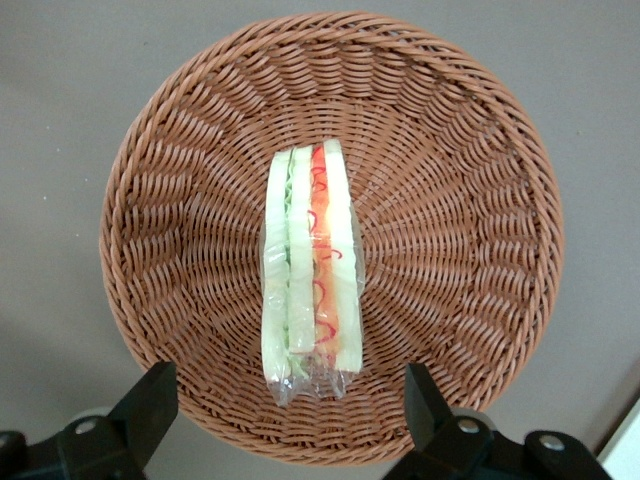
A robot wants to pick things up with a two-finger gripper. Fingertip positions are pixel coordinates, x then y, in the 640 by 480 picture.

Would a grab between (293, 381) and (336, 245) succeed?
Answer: No

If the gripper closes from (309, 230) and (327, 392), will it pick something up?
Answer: No

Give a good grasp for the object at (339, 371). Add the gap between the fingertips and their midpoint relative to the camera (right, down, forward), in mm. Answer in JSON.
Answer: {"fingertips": [[238, 287], [385, 340]], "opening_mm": 81, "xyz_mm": [-5, 36, 202]}

